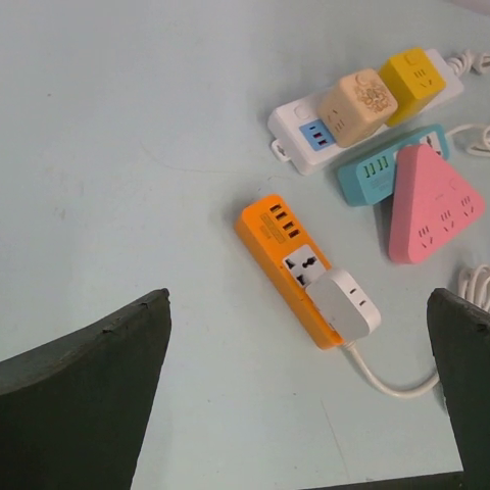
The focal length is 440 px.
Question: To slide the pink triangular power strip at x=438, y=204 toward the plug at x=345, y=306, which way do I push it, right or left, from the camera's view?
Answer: Left.

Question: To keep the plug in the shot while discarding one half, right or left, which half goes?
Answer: Left.

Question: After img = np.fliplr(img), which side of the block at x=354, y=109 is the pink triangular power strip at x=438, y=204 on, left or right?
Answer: Left.

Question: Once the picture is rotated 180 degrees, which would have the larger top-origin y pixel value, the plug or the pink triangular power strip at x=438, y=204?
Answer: The pink triangular power strip.

